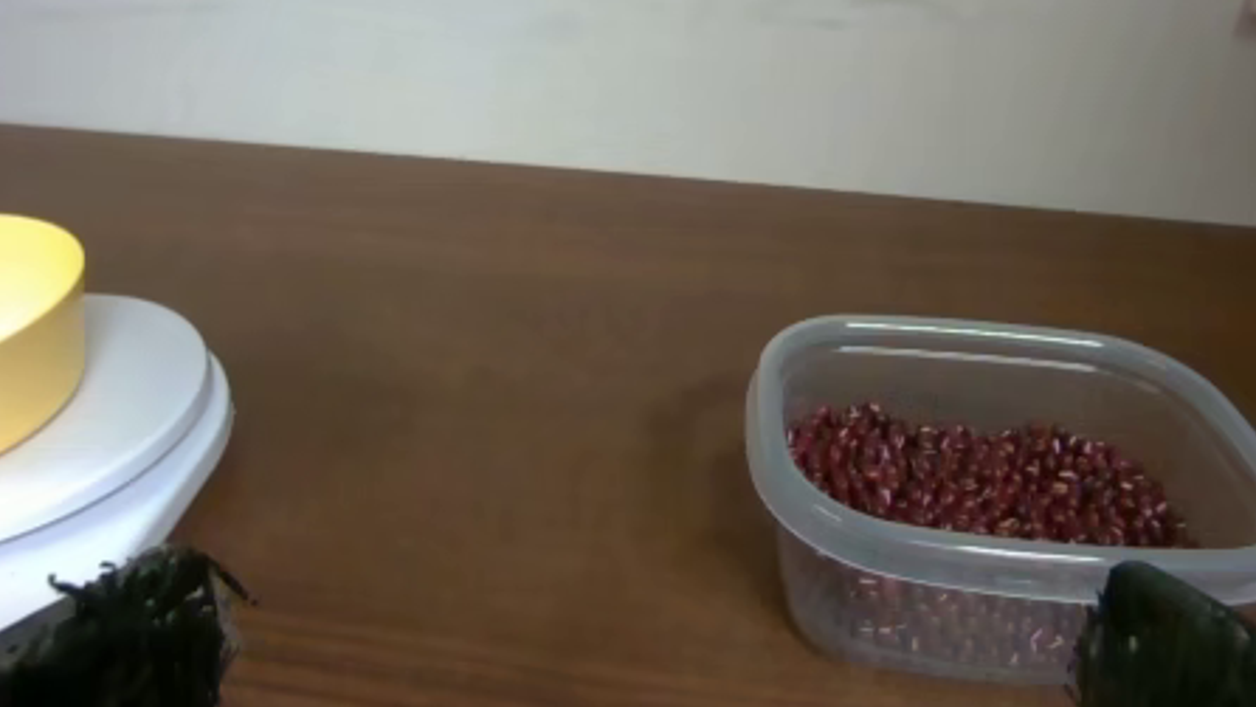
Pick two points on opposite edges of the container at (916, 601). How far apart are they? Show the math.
Actual size ~ 12.2 cm
Opposite edges: (1012, 681), (1037, 327)
Size in pixels = sqrt((1037 - 1012)**2 + (681 - 327)**2) = 355 px
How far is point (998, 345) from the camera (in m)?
0.336
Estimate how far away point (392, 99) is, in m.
0.619
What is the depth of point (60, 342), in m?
0.302
